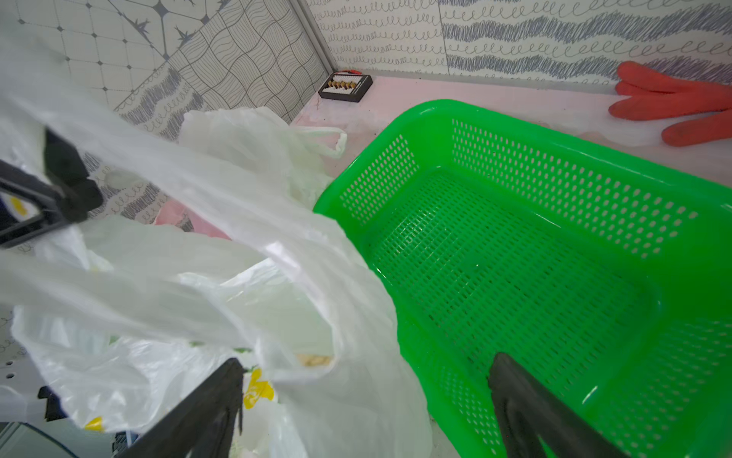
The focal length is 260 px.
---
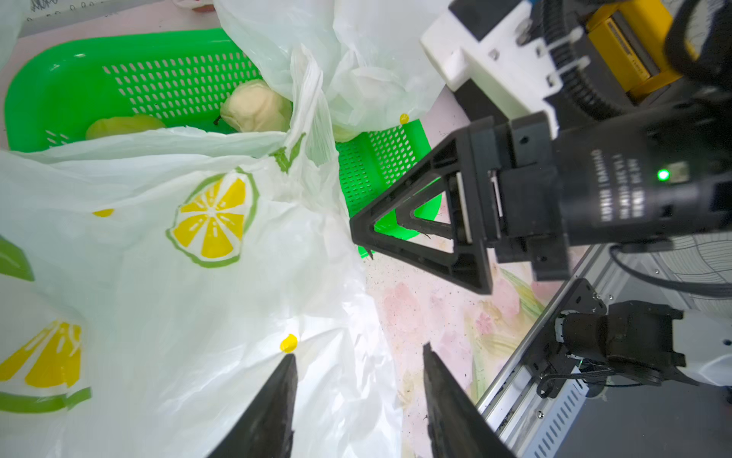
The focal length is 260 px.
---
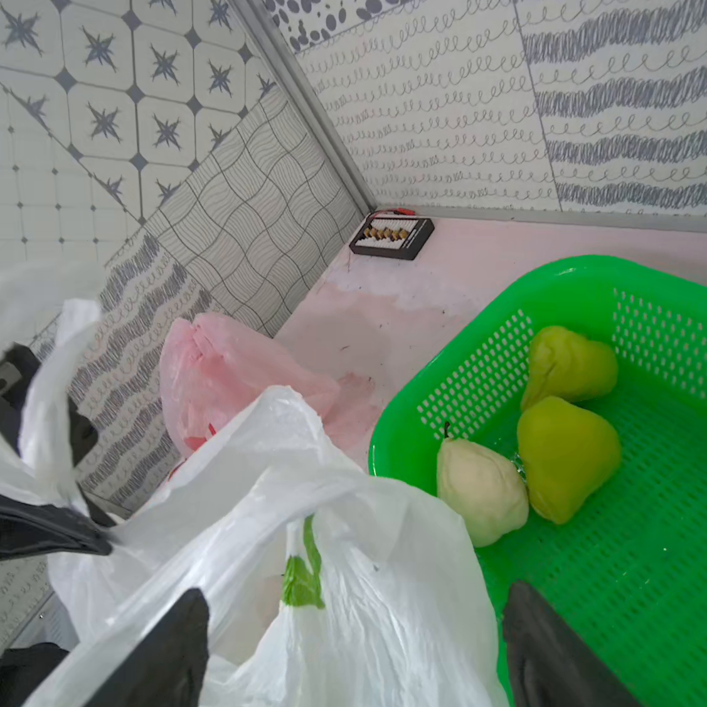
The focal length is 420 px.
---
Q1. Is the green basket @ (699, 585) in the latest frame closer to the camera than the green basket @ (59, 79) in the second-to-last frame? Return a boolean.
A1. false

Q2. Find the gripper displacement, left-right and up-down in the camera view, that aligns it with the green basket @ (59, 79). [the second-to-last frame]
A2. left: 10.8 inches, up: 3.6 inches

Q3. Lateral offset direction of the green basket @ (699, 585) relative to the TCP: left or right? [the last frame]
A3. right

